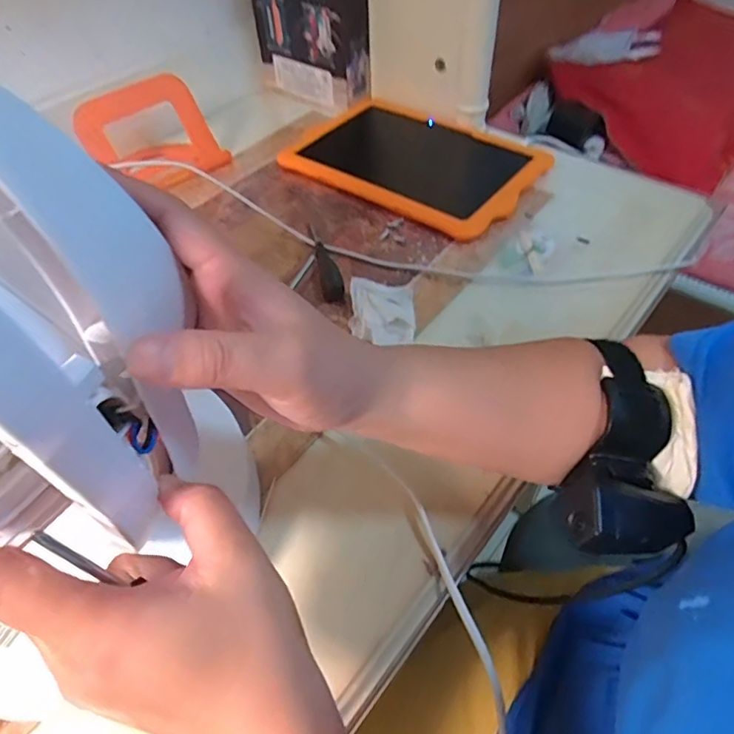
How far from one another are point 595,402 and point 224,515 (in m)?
0.19

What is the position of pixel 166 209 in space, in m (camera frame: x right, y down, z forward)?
(-0.077, -0.061, 0.209)

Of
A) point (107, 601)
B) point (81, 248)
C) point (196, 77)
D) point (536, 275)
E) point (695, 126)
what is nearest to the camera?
point (107, 601)

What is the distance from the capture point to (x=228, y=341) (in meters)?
0.18

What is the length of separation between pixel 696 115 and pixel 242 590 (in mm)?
1506

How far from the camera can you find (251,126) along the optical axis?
743 mm

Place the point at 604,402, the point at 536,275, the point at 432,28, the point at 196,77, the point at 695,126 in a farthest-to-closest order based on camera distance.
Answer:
the point at 695,126 → the point at 196,77 → the point at 432,28 → the point at 536,275 → the point at 604,402

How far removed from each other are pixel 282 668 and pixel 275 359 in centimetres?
10.6

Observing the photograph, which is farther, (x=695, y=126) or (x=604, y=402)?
(x=695, y=126)

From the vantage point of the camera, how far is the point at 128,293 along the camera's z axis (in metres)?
0.21

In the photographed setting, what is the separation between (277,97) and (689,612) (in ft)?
2.49

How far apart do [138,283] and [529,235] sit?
0.41m

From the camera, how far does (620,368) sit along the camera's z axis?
291 mm

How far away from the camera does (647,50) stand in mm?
1280

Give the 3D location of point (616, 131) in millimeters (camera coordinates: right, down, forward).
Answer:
(613, -578, 1324)

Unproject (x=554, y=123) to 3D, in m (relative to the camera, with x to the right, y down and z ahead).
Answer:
(0.414, -0.536, 1.190)

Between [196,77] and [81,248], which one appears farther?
[196,77]

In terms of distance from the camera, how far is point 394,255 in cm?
51.1

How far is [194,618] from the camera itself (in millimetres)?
179

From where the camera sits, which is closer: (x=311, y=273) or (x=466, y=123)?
(x=311, y=273)

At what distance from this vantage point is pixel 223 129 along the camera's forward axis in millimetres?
721

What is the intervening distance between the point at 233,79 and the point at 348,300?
1.453 ft

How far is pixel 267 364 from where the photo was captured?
0.18 metres
